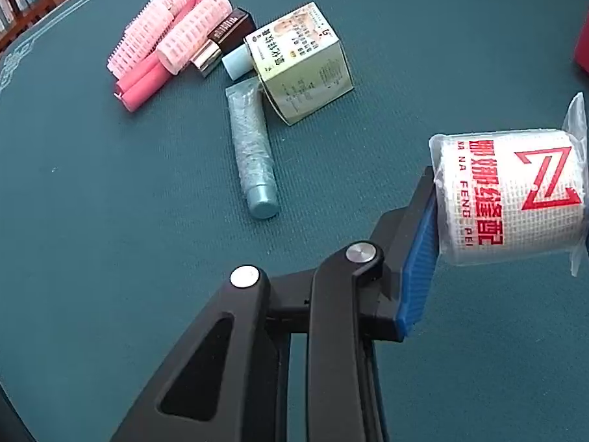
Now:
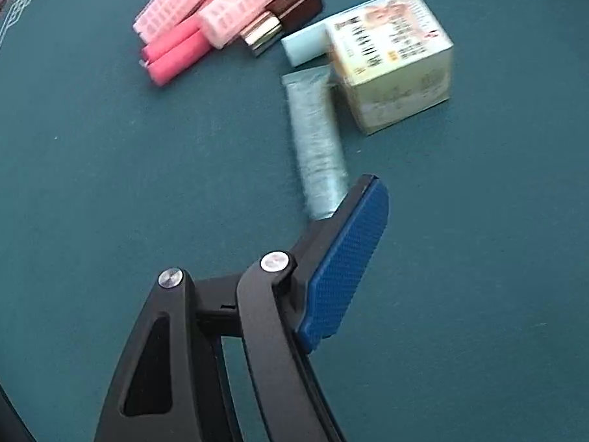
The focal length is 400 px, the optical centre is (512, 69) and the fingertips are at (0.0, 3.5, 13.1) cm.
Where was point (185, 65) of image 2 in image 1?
[150, 93]
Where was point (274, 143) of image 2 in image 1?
[220, 142]
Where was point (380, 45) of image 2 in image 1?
[284, 47]
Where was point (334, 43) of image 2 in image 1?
[251, 52]
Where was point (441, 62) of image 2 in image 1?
[333, 55]
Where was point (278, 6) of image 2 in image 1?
[218, 33]
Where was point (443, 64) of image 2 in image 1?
[336, 56]
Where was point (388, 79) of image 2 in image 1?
[291, 74]
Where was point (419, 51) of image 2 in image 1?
[313, 47]
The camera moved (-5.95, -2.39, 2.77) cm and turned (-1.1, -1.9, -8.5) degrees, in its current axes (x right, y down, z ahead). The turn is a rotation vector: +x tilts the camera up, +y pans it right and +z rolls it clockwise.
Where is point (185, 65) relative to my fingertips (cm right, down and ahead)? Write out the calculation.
In image 1: (150, 93)
Lens distortion: too large to triangulate
Depth ≈ 18.9 cm
Right of the camera ≈ -20.5 cm
Down from the camera ≈ -0.2 cm
From the fingertips = (right, down, depth) - fingertips = (-20.5, -0.2, 18.9) - (0.0, 3.5, 13.1) = (-20.5, -3.7, 5.8) cm
Between the fingers? no
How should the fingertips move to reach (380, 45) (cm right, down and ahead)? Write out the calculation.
In image 1: (284, 47)
Lens distortion: too large to triangulate
Depth ≈ 18.0 cm
Right of the camera ≈ -6.2 cm
Down from the camera ≈ -1.1 cm
From the fingertips = (right, down, depth) - fingertips = (-6.2, -1.1, 18.0) - (0.0, 3.5, 13.1) = (-6.2, -4.6, 4.9) cm
Between the fingers? no
